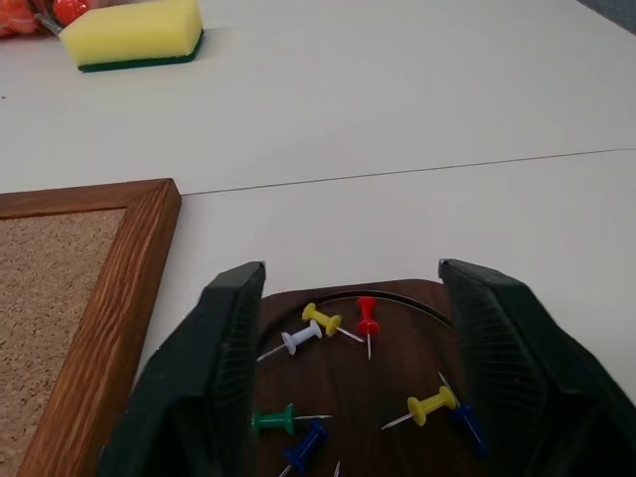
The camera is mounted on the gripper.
Q1. Can you tell how far the tray at (x=397, y=298) is from the camera?
A: 0.10 m B: 0.15 m
A1. B

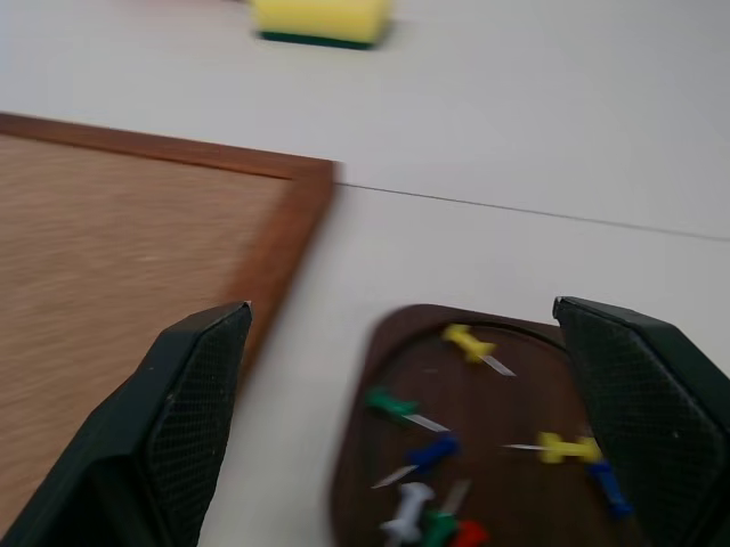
Q2. Can you tell how far the spot at (x=307, y=256) is from the camera?
A: 0.09 m B: 0.38 m C: 0.19 m
A2. C

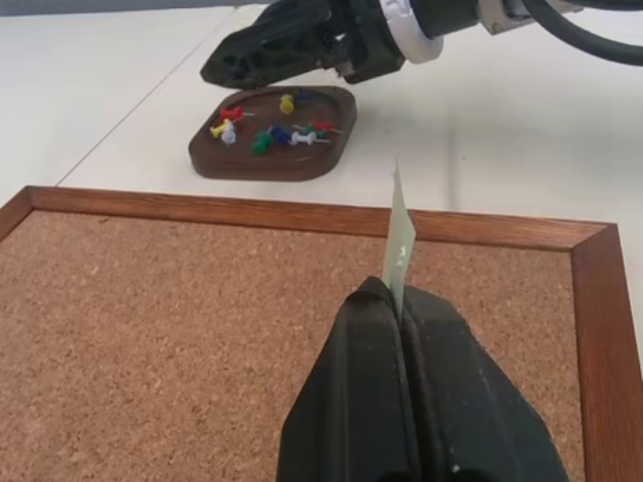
Q3. Can you tell how far the spot at (x=298, y=241) is from the camera?
A: 0.35 m B: 0.24 m C: 0.16 m
A3. B

